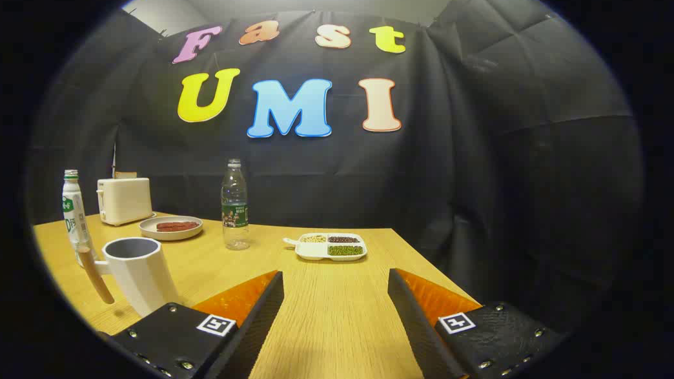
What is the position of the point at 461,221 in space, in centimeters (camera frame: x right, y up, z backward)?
(49.2, -14.3, -72.9)

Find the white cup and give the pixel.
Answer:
(139, 272)

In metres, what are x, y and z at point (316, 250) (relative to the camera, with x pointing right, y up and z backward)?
(-0.043, -0.144, -0.415)

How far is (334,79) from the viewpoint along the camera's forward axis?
2.565 ft

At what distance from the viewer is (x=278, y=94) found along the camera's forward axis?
2.485ft

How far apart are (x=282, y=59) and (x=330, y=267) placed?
951 millimetres

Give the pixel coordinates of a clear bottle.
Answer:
(235, 204)

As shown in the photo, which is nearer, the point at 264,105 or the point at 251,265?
the point at 251,265

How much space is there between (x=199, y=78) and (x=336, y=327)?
1.144m

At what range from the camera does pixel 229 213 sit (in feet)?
1.372

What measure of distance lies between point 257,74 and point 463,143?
0.929m

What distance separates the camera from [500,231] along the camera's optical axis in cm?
58.2

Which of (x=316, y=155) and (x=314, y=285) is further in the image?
(x=316, y=155)

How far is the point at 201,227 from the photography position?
502 millimetres

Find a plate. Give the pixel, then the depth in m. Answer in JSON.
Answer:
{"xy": [171, 227], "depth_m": 0.453}

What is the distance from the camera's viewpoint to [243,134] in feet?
2.439

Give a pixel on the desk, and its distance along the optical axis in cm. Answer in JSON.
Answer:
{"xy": [333, 337], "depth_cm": 17.0}

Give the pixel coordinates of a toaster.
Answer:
[124,199]

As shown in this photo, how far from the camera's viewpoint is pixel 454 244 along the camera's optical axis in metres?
0.727

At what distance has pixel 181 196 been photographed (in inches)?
27.89

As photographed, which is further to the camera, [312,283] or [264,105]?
[264,105]

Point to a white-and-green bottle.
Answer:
(73, 217)

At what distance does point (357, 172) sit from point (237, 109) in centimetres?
57.2
